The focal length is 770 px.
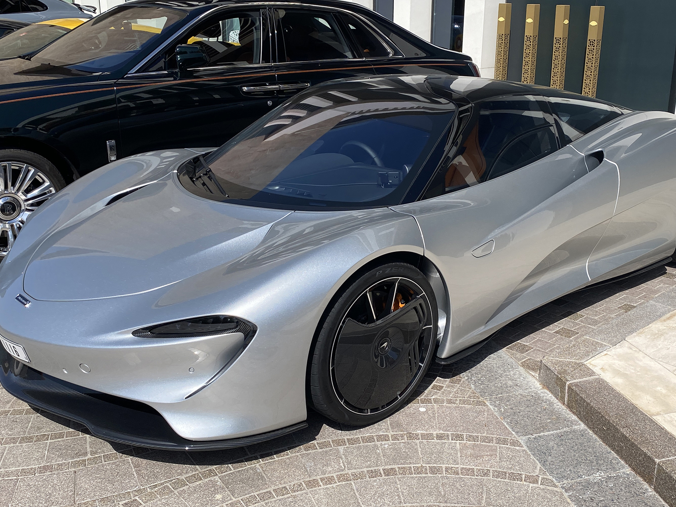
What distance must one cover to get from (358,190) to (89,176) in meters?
1.88

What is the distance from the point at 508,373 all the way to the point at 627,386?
1.93ft

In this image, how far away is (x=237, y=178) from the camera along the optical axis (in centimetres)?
393

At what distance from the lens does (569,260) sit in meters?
4.03

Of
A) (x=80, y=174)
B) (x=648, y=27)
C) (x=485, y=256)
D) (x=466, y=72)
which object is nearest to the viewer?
(x=485, y=256)

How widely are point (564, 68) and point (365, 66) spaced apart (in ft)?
15.5

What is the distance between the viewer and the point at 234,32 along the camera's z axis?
6.36 m

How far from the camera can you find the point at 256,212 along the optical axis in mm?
3496

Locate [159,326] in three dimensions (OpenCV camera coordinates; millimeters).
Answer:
(-651, 266, 2891)

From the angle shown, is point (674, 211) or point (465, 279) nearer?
point (465, 279)

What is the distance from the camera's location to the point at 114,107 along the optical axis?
568 cm

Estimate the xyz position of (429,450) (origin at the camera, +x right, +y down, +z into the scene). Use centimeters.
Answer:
(38, 82, 322)

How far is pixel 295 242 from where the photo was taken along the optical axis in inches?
124

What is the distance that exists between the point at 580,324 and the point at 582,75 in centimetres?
695

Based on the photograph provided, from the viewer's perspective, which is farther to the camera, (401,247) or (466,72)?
(466,72)

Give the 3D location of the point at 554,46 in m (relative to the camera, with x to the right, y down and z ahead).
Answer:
(2.88, -2.75, 10.09)

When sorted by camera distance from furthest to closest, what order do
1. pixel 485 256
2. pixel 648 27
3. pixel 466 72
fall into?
pixel 648 27
pixel 466 72
pixel 485 256

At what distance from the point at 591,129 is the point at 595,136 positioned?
0.09 m

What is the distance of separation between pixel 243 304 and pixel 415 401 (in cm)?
112

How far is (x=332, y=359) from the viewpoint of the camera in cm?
312

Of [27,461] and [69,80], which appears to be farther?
[69,80]

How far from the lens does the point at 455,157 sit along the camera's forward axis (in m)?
3.65

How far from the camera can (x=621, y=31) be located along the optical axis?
9.82 metres
